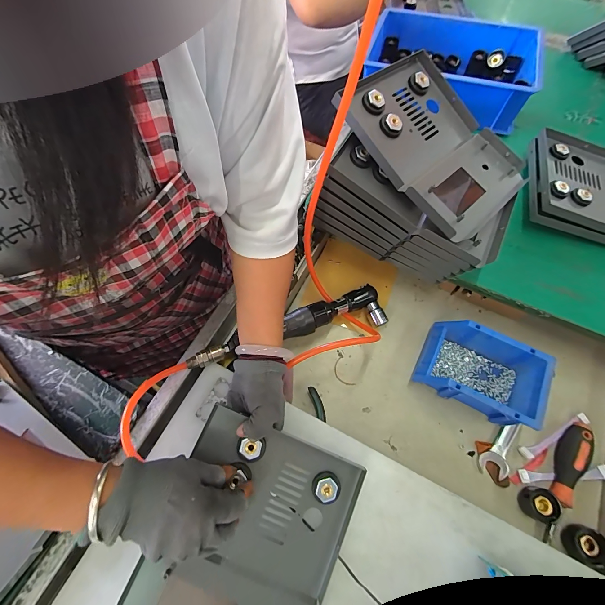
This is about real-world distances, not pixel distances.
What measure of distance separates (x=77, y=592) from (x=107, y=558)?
37 mm

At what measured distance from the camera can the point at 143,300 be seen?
0.325 meters

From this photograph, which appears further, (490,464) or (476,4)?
(476,4)

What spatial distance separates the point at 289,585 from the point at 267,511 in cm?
6.8

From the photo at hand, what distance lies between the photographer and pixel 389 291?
21.04 inches

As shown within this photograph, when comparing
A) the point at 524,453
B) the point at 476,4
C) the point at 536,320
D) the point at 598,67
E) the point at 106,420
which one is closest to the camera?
the point at 106,420

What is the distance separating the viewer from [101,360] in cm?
49.5

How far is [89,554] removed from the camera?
0.327 m

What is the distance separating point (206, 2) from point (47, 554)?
511 mm

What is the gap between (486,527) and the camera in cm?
32.9

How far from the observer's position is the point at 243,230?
32.0 cm

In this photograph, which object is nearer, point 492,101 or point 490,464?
point 490,464

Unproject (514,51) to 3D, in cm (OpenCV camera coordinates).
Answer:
(40.6, -48.2, 57.4)

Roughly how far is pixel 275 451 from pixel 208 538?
0.104 m

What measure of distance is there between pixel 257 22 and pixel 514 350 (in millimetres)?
472

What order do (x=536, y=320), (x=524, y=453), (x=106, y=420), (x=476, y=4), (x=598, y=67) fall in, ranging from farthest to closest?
1. (x=476, y=4)
2. (x=598, y=67)
3. (x=536, y=320)
4. (x=524, y=453)
5. (x=106, y=420)

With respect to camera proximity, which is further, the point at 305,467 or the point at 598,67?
the point at 598,67

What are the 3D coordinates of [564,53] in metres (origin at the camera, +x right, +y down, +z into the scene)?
(0.571, -0.543, 0.652)

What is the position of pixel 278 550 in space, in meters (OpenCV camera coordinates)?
(-0.026, 0.259, 0.312)

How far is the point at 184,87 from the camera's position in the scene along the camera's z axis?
0.174m

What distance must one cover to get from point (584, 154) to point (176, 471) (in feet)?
2.393

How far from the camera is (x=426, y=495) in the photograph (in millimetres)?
342

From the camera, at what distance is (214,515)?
24.8 centimetres
